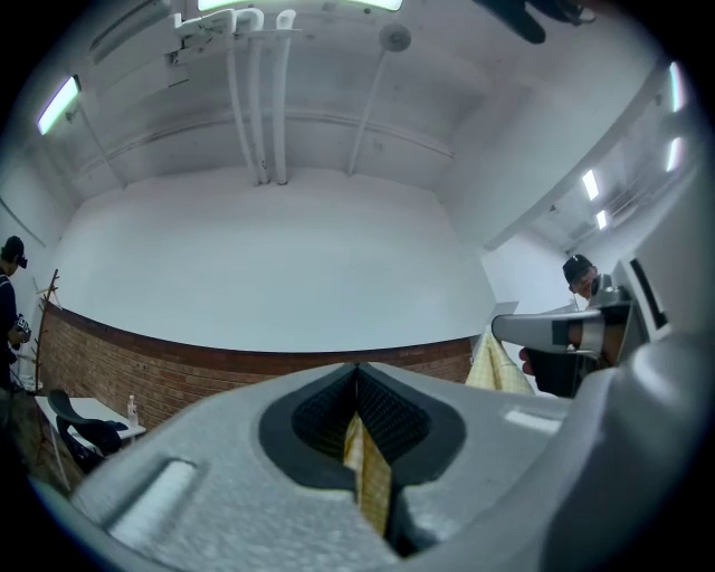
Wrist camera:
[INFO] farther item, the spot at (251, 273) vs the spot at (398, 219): the spot at (398, 219)
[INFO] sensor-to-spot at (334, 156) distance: 4.6 ft
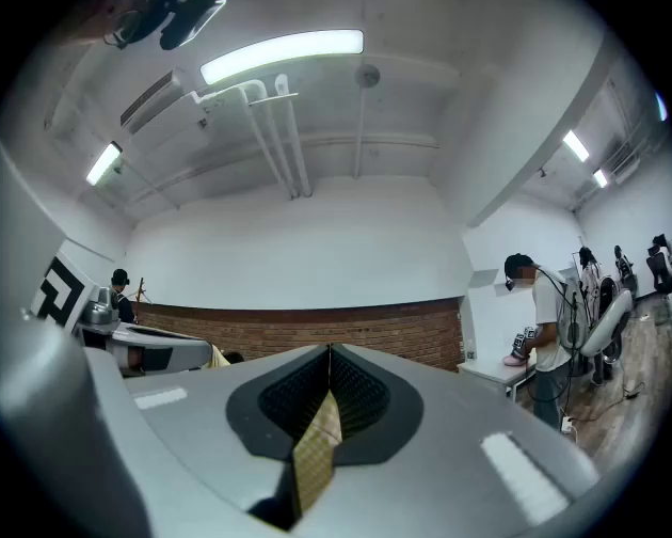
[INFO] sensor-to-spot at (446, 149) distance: 4.7 ft
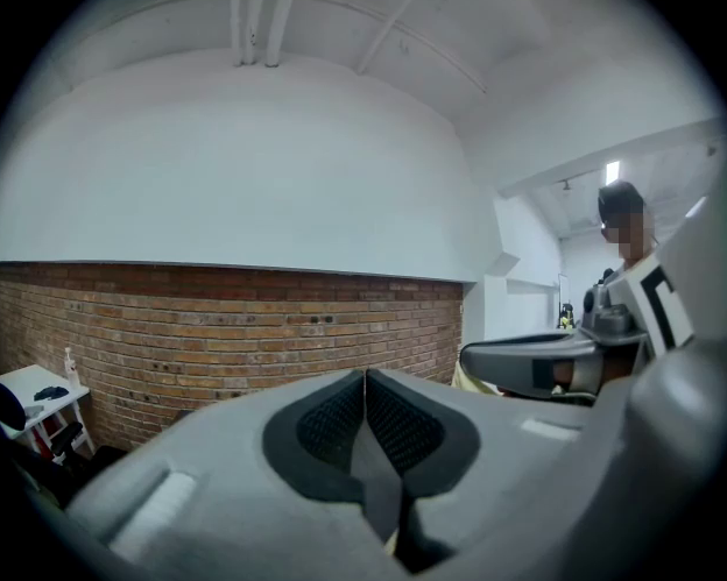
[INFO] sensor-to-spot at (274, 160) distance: 2.1 ft
